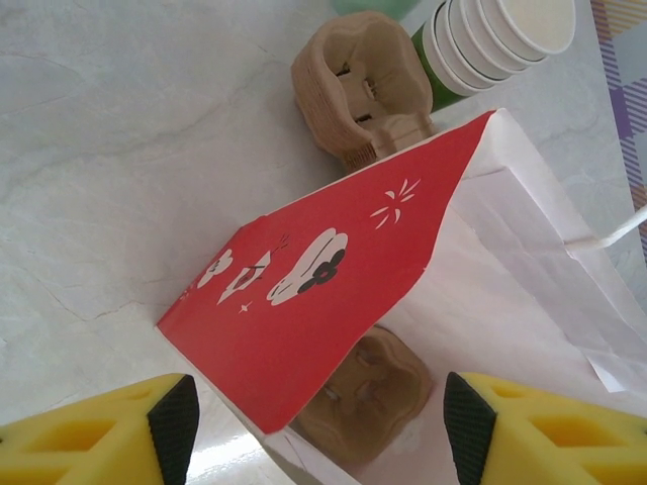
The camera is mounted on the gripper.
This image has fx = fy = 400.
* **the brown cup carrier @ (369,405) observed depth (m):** 0.356
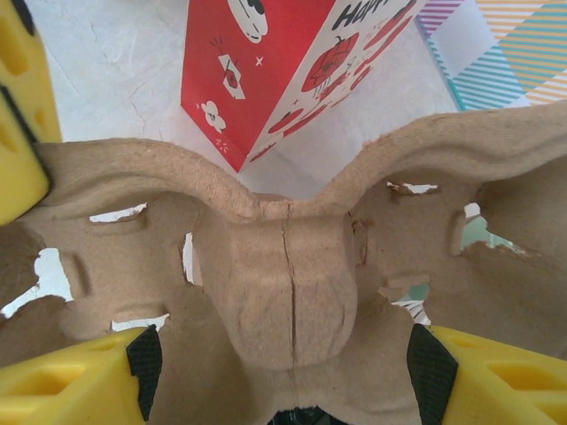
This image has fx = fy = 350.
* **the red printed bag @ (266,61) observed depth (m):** 0.242
